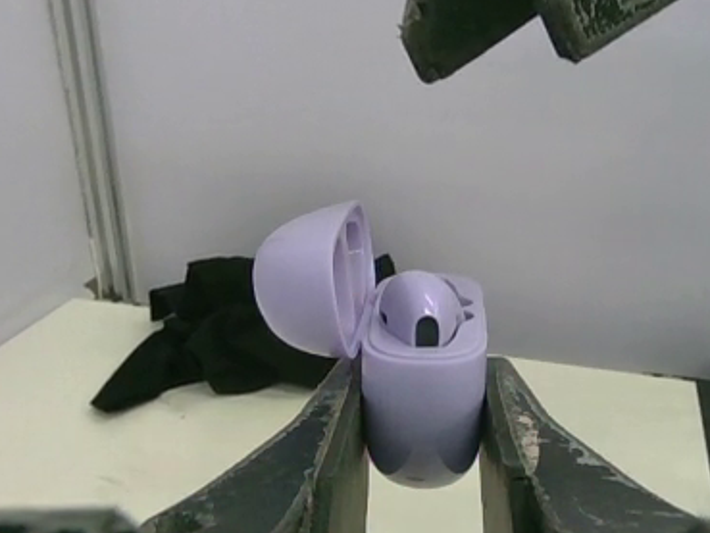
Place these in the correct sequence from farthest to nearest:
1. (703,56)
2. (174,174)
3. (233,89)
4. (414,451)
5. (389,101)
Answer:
(174,174) → (233,89) → (389,101) → (703,56) → (414,451)

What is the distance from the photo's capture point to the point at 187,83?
0.843 metres

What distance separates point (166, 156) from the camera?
2.908 ft

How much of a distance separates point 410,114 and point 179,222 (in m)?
0.315

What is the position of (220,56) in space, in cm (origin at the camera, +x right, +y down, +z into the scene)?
(-14.1, -22.3, 81.9)

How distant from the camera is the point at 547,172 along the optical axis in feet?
2.477

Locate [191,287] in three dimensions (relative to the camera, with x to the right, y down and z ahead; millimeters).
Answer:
(-158, 21, 753)

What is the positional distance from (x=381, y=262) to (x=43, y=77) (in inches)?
16.30

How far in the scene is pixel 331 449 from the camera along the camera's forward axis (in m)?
0.098

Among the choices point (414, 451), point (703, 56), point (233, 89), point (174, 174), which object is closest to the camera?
point (414, 451)

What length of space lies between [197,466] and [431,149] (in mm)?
388

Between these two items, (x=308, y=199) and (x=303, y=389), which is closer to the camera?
(x=303, y=389)

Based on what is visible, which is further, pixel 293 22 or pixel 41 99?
pixel 41 99

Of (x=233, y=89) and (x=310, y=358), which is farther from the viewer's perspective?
(x=233, y=89)

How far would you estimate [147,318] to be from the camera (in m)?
0.862

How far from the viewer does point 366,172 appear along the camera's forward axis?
81.6 cm

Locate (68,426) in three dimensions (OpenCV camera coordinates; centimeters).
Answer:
(-24.7, 13.9, 67.8)

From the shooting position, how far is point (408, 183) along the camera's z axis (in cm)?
80.6

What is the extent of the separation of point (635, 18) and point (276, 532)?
101mm

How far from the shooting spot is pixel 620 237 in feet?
2.484

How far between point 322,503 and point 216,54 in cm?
79.2

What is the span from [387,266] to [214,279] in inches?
7.00

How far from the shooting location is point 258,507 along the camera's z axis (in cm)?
8.0
